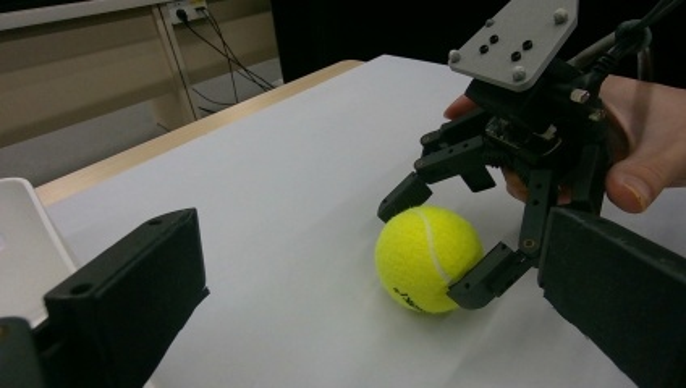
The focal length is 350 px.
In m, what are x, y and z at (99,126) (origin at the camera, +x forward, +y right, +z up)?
(1.377, -0.958, 0.263)

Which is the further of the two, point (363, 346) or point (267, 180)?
point (267, 180)

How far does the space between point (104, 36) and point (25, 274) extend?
1.08m

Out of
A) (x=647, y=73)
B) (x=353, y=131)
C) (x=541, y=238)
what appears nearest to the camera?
(x=541, y=238)

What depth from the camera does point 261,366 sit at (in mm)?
208

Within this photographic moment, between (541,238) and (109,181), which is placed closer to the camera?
(541,238)

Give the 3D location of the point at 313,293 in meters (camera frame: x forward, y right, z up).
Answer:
(0.249, -0.020, -0.071)

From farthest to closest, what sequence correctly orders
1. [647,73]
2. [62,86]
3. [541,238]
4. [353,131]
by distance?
[62,86]
[353,131]
[647,73]
[541,238]

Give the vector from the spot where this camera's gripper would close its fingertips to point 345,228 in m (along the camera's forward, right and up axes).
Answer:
(0.190, -0.007, -0.024)

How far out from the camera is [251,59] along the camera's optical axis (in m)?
1.49

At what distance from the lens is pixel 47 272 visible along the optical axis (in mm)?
275

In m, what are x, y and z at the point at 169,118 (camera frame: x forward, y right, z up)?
(1.348, -0.666, 0.288)

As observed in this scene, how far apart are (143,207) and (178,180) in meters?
0.05

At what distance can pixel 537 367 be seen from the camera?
199mm

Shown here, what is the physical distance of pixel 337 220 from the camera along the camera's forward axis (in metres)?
0.31

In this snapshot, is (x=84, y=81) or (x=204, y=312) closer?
(x=204, y=312)

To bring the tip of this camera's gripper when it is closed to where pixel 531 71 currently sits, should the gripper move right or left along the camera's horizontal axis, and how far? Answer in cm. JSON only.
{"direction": "right", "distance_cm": 7.3}

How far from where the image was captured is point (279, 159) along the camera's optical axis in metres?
0.40

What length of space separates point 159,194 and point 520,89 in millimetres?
339

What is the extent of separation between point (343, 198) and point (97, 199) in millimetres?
256

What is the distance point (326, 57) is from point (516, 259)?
49.97 inches

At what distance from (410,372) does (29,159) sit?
5.966ft

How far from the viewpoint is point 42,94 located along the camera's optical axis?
1.06 metres

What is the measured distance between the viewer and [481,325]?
0.22 m

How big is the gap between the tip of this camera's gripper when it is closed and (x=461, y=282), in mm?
91

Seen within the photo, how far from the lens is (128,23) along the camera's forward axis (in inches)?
43.32

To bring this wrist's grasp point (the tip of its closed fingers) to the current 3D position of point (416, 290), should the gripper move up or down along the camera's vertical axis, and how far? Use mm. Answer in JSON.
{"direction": "down", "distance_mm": 47}
